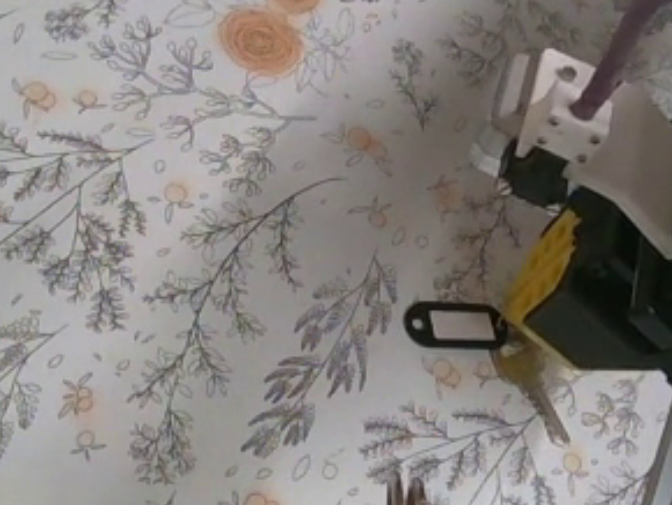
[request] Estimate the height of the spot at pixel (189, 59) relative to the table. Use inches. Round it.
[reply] 0
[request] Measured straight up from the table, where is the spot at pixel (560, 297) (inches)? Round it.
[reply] 3
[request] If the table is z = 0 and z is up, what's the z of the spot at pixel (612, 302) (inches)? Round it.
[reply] 3
